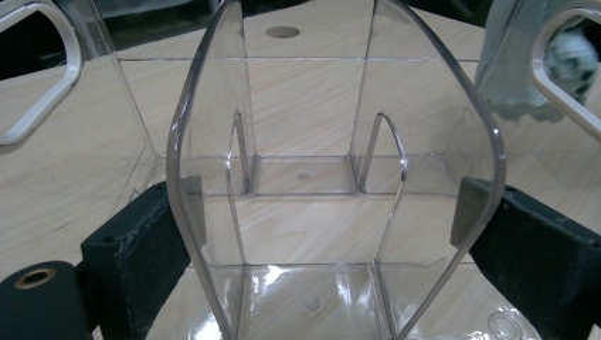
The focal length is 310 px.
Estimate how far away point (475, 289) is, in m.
0.177
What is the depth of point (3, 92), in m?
0.325
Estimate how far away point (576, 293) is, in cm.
5.8
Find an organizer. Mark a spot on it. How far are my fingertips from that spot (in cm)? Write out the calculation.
Where the fingertips would meet: at (326, 190), depth ≈ 11.4 cm
Organizer: at (352, 237), depth ≈ 20.1 cm
Ahead = object depth − fingertip depth = 20.1 − 11.4 = 8.7 cm
Right of the fingertips ≈ 2.4 cm
Down from the fingertips ≈ 3.6 cm
Total distance = √(ahead² + right² + down²) = √(8.7² + 2.4² + 3.6²) = 9.7 cm
